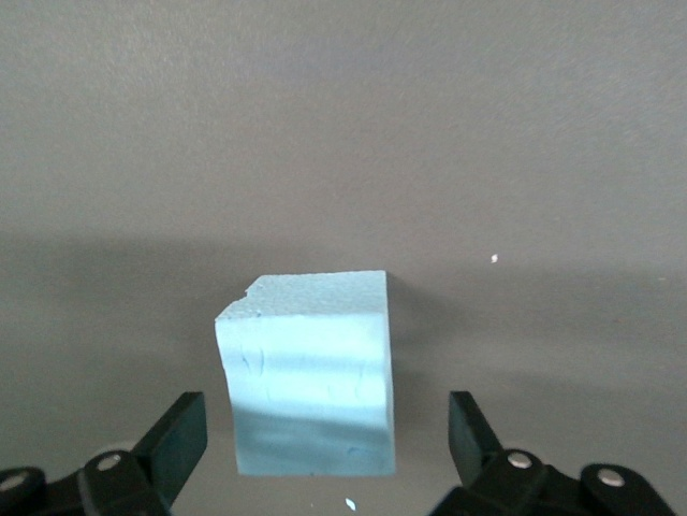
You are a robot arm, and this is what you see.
Depth reading at point <207, 463>? [centimetres] -> The distance between the lens and point <207, 463> is 22.3 cm.
Which is nearer to the camera, would you say: point <583, 34> or point <452, 388>? -> Looking at point <583, 34> and point <452, 388>, what sits nearer the lens is point <583, 34>.
Please tell me whether point <196, 381> or point <390, 154> is farther from the camera. -> Looking at point <196, 381> and point <390, 154>, the one further back is point <196, 381>.
From where this photo was taken, how far away is point <217, 449>? [centimetres] -> The range from the camera to point <217, 449> is 22.1 cm.
